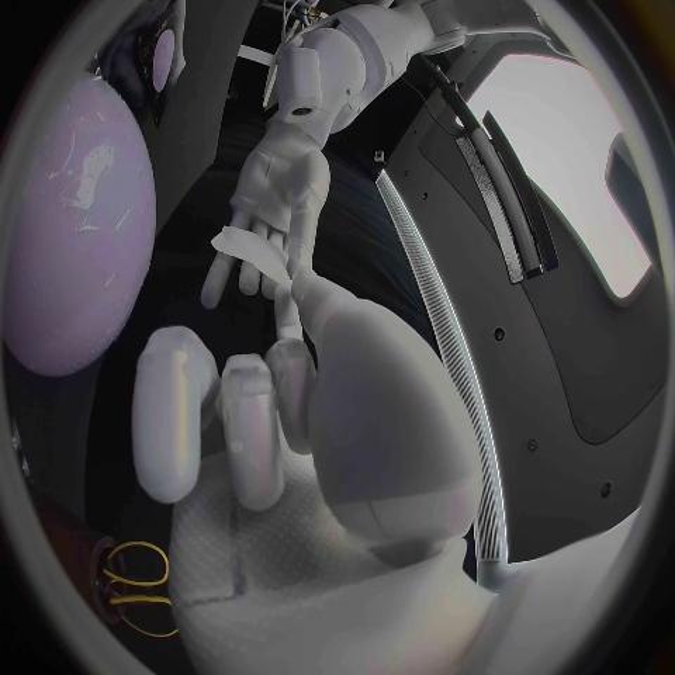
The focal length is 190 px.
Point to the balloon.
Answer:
(78, 227)

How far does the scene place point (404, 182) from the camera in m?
1.96

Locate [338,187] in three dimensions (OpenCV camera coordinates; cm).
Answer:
(6.1, -120.6, 168.2)

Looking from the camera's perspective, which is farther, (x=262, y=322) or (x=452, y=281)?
(x=452, y=281)

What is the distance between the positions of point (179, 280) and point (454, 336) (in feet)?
5.58

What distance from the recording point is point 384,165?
2321 millimetres

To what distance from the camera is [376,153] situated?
7.235ft

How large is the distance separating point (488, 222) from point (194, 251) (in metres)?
1.90

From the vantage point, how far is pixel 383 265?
1.47 meters

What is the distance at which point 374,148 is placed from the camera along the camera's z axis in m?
2.16

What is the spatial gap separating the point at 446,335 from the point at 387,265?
0.67 metres

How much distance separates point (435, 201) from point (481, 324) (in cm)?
110.2

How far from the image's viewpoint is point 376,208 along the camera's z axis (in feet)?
6.46

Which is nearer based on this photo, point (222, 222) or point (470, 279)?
point (222, 222)

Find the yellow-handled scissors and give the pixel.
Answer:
(134,581)

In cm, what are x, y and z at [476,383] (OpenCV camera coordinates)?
(100.4, 25.8, 108.5)

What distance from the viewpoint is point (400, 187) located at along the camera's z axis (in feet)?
6.64

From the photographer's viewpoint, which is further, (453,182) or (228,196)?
(453,182)

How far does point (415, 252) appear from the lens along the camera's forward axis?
172.7 cm
